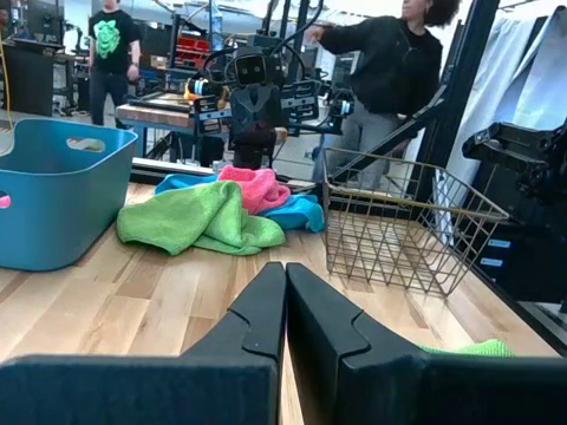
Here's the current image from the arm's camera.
Report the depth value at the point at [284, 118].

~60.3 cm

How far is the point at [307, 223] from where the picture was taken?

~64.7 cm

The point at [307, 223] is how far from the point at [292, 339]?

~55.6 cm

Let me check the distance from the point at [84, 246] to the point at [284, 118].

~34.5 cm

What's the depth of the point at [480, 289] in this frame?

~55.7 cm

the camera and the point at [285, 246] more than 100 cm apart? Return a boolean.

false

